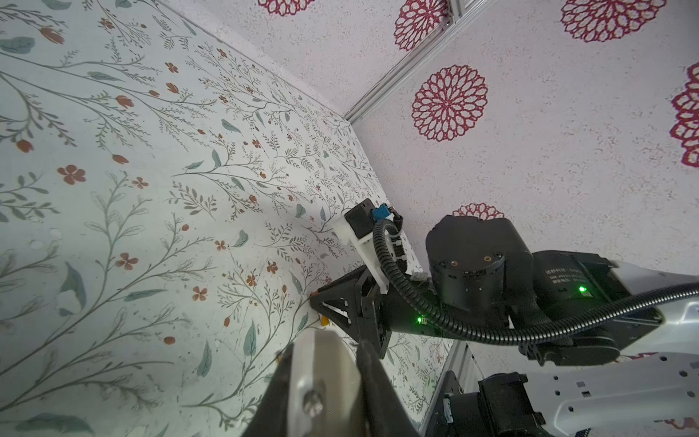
Straight-line distance, the surface at (291, 380) to the surface at (571, 196): 31.0 inches.
The surface at (571, 196) sits 22.9 inches from the camera.
The camera is separated from the surface at (47, 65) by 8.8 inches.
The distance from the surface at (47, 65) to the surface at (172, 49) is 6.7 inches.
The z-distance from the camera to the surface at (130, 219) is 8.5 inches.
The photo places the surface at (435, 276) at a depth of 7.9 inches.
The surface at (172, 49) appears at a camera distance of 14.1 inches.
The distance from the camera to the surface at (525, 287) is 7.5 inches.
